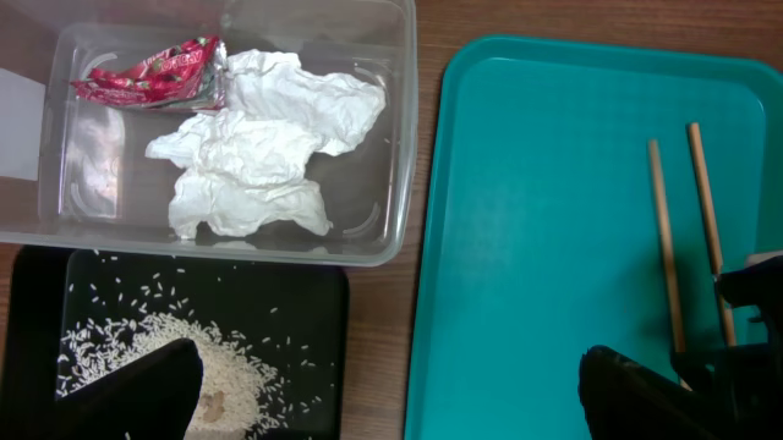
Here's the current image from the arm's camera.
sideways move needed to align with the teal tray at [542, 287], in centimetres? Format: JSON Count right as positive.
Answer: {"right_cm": 13.1}
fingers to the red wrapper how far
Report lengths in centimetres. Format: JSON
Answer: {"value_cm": 31.9}
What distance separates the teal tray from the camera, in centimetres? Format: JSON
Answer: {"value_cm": 34.8}
